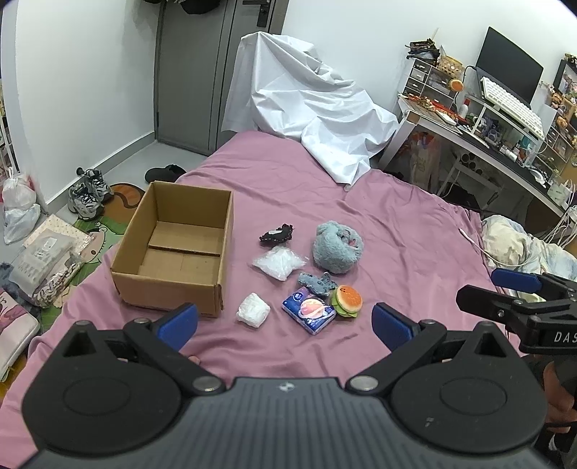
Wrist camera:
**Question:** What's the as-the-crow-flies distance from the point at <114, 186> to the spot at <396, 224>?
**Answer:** ~52.5 in.

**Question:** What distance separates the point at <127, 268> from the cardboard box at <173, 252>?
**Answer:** ~4.1 in.

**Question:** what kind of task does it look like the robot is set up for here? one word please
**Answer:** sorting

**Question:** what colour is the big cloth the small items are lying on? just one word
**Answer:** pink

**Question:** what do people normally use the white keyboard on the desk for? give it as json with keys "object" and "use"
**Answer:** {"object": "keyboard", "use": "typing on a computer"}

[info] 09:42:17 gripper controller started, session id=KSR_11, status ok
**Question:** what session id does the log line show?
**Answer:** the session id in the log is KSR_11.

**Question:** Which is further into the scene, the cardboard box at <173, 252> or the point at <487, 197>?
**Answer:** The point at <487, 197>.

